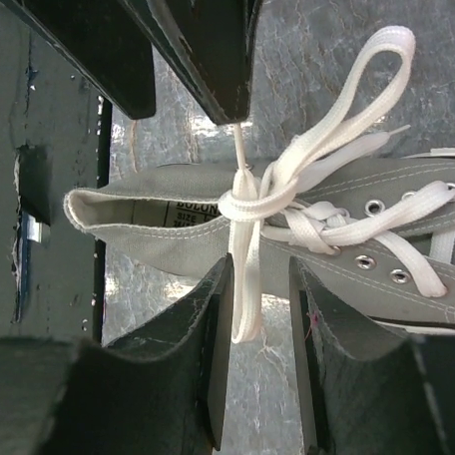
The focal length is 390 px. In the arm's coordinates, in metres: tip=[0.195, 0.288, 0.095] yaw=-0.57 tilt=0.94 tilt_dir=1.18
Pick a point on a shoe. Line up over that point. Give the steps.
Shoe: at (444, 240)
Where the gripper would land: (269, 268)
Offset right in the image ≈ 0.073 m
Offset up in the image ≈ 0.011 m
Image right, in the arm's axes = (cos(yaw), sin(yaw)) = (cos(-0.57), sin(-0.57)) = (0.842, -0.540)
Image up, in the arm's axes = (-sin(yaw), cos(yaw)) = (0.540, 0.842)
Move = offset right × image right + offset up × image up = 0.073 × (0.842, -0.540) + 0.011 × (0.540, 0.842) = (0.067, -0.030) m
New position = tip + move = (0.195, 0.288) + (0.067, -0.030) = (0.262, 0.258) m
Length of the move = √(0.067² + (-0.030)²) = 0.073 m
Lined up already (within 0.02 m)? 0.073 ≥ 0.02, so no
